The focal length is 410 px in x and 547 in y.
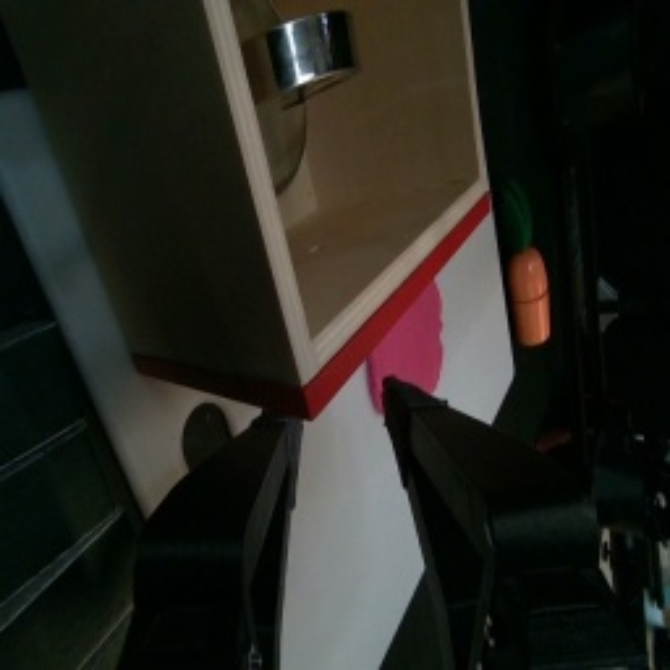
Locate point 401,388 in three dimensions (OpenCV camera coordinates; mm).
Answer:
(21, 12, 131)

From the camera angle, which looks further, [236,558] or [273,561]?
[273,561]

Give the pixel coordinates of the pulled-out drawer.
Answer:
[365,223]

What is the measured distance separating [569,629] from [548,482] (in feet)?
0.061

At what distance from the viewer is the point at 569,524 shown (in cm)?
7.2

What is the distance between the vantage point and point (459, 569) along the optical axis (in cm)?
10.5

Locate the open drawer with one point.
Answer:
(396,184)

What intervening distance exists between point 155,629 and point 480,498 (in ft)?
0.193

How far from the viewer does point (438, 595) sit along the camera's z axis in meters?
0.103

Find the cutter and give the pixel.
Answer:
(310, 45)

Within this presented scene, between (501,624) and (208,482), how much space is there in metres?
0.059

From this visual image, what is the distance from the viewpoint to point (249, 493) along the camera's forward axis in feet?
0.269

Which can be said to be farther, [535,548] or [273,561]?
[273,561]

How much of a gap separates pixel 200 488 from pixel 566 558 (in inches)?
2.77

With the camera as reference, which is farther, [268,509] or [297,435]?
[297,435]

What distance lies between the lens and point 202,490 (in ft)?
0.273

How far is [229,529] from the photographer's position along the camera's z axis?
0.073 m

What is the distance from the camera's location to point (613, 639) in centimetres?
6.4

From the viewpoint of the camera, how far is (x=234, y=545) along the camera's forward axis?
7.1cm

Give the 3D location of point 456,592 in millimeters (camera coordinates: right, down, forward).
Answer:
(30, 48, 102)
